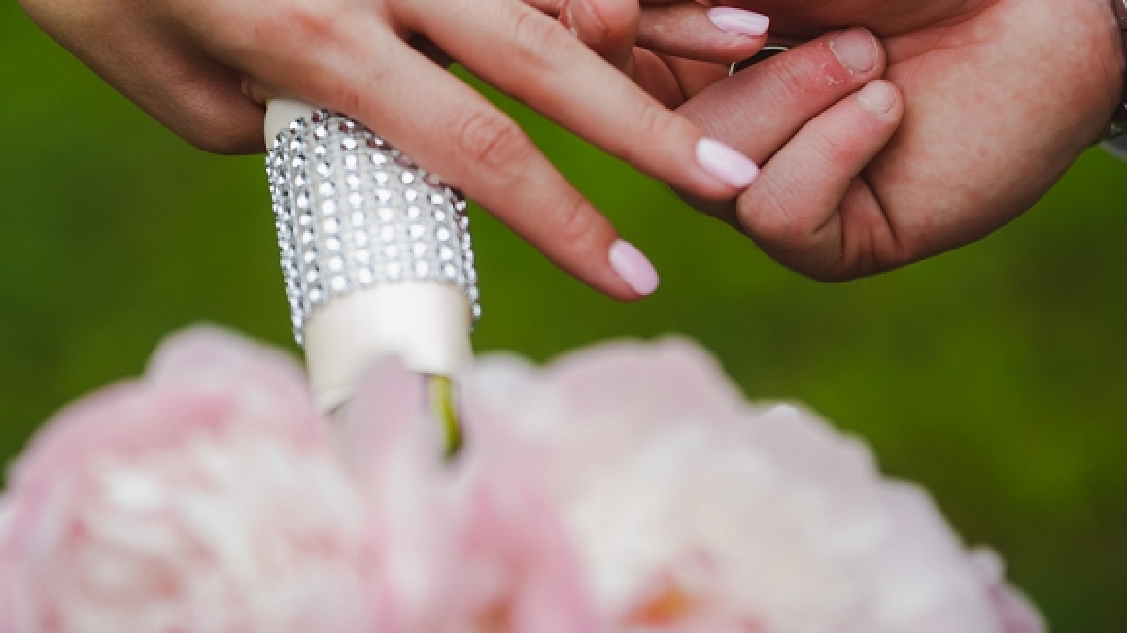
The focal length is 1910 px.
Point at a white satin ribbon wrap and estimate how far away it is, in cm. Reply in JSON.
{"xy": [377, 319], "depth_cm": 33.0}
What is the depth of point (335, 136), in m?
0.37
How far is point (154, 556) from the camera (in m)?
0.22
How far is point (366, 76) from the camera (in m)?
0.36
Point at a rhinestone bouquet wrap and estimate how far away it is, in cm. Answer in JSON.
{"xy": [360, 216], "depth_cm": 34.6}
